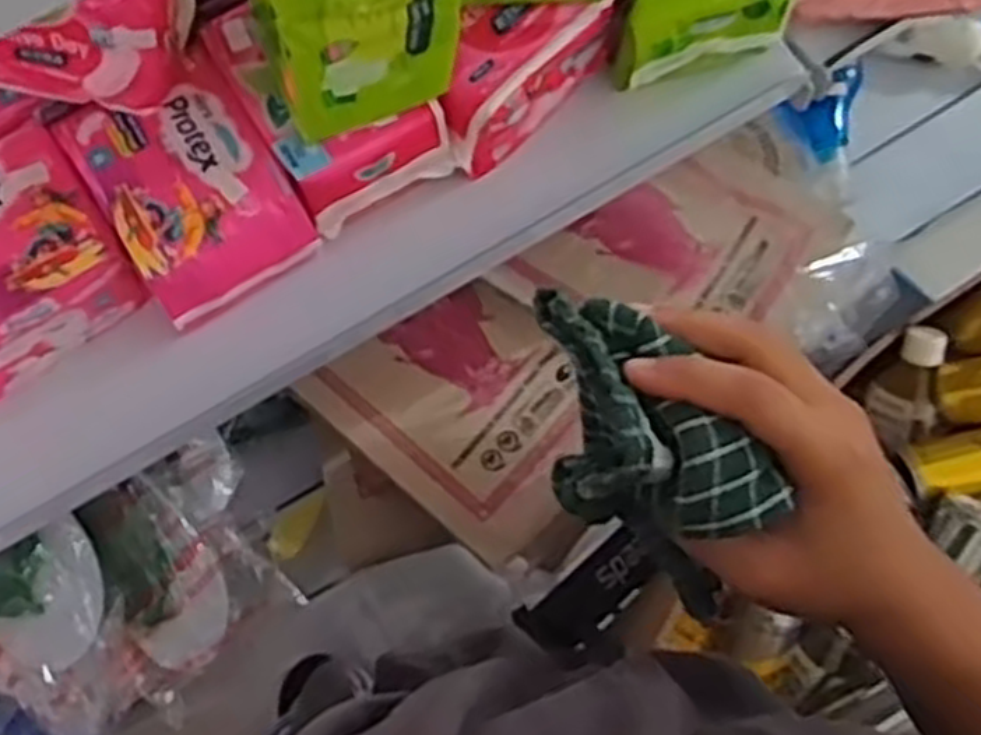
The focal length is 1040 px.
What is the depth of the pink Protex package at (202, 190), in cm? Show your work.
Opposite edges: (81, 107), (208, 317)
Real size ≈ 13.5 cm
Size in pixels = √((208 - 81)² + (317 - 107)²) = 245 px
Depth = focal length · real size / size in pixels = 1040 · 13.5 / 245 = 57.3 cm
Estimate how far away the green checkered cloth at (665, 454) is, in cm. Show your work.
Opposite edges: (534, 300), (793, 514)
Real size ≈ 12.4 cm
Size in pixels = √((793 - 534)² + (514 - 300)²) = 336 px
Depth = focal length · real size / size in pixels = 1040 · 12.4 / 336 = 38.4 cm
